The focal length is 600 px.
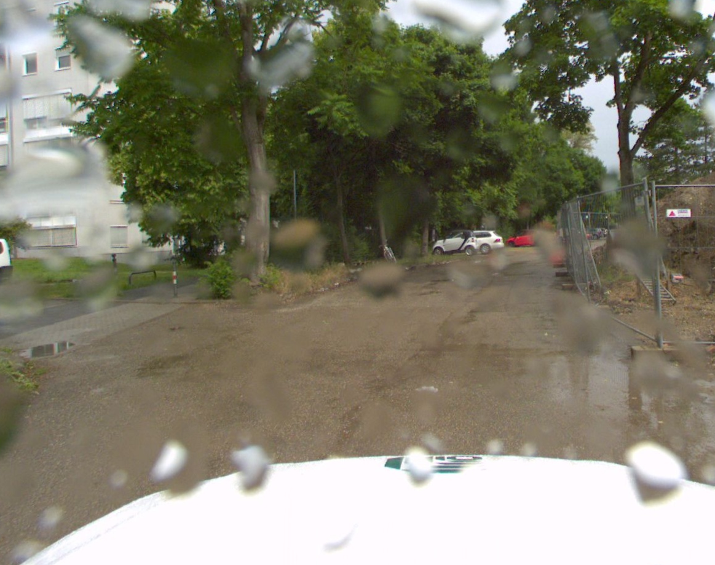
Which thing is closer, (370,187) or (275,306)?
(275,306)

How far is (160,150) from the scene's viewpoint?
15658mm

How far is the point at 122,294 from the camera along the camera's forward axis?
640 inches

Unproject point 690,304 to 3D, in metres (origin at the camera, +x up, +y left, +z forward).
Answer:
(-0.39, -5.76, 9.74)

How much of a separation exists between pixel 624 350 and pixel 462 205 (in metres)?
37.0

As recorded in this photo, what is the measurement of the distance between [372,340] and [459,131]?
711 inches

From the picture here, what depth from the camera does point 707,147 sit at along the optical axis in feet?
214

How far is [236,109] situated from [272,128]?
7.65ft

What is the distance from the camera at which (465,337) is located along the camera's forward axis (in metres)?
8.46

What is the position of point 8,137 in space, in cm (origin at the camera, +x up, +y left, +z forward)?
(1033, 2440, 4478)

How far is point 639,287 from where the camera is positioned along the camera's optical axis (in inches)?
471

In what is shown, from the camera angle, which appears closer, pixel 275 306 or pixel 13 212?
pixel 275 306

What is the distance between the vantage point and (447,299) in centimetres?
1279

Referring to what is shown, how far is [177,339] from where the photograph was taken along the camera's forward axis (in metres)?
9.33

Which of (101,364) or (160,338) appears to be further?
(160,338)

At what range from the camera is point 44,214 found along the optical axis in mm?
44010

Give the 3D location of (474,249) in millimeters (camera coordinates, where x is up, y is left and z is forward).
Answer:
(1943, -7024, 34583)

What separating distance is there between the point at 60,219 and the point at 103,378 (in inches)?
1610

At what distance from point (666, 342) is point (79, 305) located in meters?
12.9

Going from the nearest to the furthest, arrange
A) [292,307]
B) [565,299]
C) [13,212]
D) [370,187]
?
[565,299], [292,307], [370,187], [13,212]

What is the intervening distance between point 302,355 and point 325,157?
13.4m

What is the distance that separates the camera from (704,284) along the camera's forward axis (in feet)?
38.3

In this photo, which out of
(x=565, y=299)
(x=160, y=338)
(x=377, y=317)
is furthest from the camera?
(x=565, y=299)
